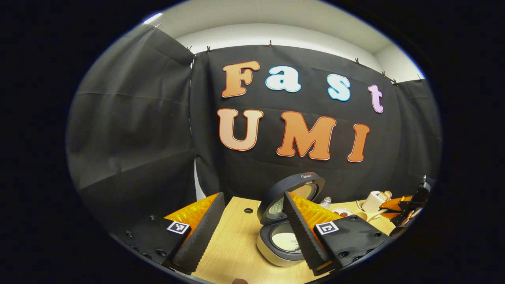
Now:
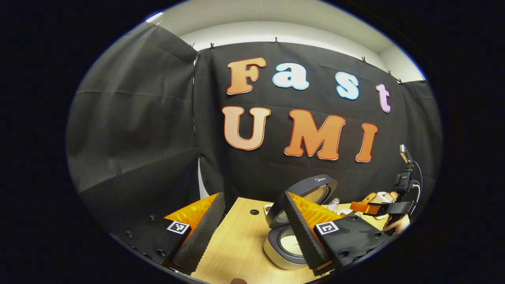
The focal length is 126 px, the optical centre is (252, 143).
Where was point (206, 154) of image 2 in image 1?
[202, 154]
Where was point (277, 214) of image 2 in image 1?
[266, 209]
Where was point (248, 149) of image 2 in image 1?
[242, 149]
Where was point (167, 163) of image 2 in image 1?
[164, 163]
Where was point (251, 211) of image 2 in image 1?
[245, 210]
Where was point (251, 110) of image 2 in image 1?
[245, 112]
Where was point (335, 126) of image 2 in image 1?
[326, 127]
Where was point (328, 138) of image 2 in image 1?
[319, 139]
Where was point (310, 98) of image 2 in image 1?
[302, 100]
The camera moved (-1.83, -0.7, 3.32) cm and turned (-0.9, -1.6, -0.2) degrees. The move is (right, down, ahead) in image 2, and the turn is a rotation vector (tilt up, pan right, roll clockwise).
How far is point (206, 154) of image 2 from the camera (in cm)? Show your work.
Same point in image 1: (202, 154)
Lens distortion: small
Corrected for the turn = (202, 154) rotated by (0.9, 1.6, 0.2) degrees = (206, 152)
Shift in y = 152 - 154 = -2 px, too small to triangulate
Estimated depth ≈ 90.1 cm
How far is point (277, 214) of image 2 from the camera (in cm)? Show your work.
Same point in image 1: (266, 209)
Lens distortion: too large to triangulate
Estimated depth ≈ 28.5 cm
